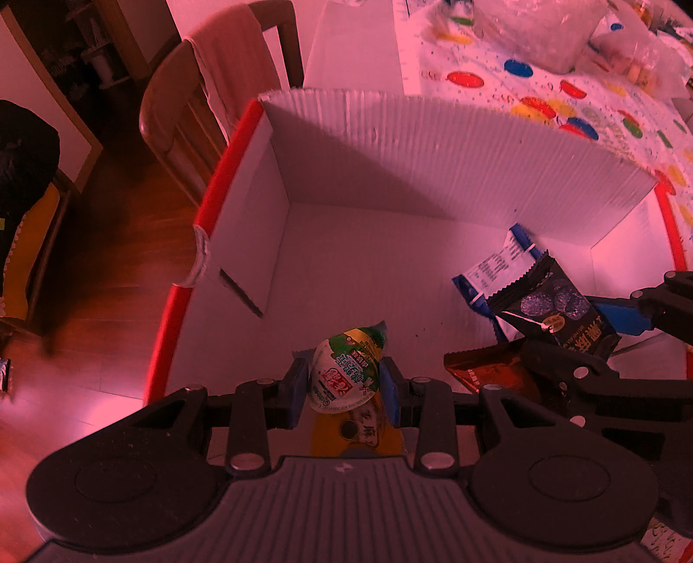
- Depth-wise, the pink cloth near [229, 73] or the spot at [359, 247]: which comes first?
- the spot at [359, 247]
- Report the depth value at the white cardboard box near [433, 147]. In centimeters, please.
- That's 18 centimetres.
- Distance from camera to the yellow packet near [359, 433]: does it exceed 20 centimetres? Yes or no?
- no
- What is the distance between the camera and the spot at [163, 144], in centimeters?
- Depth: 35 centimetres.
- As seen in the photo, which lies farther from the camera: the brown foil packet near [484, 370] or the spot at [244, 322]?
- The spot at [244, 322] lies farther out.
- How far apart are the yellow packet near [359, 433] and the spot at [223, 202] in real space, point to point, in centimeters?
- Around 14 centimetres, point to point.
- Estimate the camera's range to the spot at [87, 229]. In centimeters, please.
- 119 centimetres, roughly.
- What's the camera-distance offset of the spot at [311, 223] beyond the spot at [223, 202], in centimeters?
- Something like 10 centimetres.
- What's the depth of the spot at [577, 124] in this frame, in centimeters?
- About 29 centimetres.
